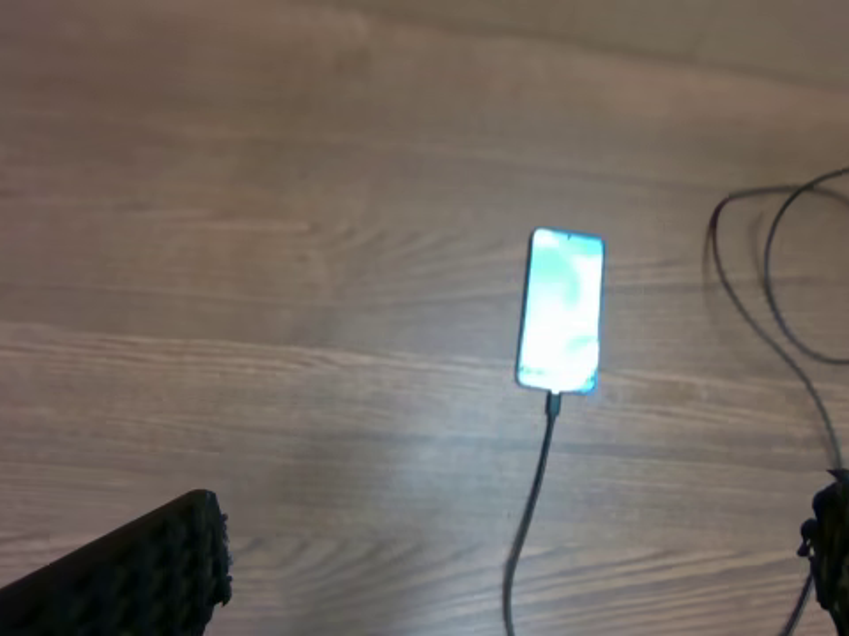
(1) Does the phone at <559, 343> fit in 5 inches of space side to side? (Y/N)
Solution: Y
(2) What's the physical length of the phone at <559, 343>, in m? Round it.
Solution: 0.16 metres.
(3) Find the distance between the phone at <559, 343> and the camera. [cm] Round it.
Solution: It's roughly 54 centimetres from the lens.
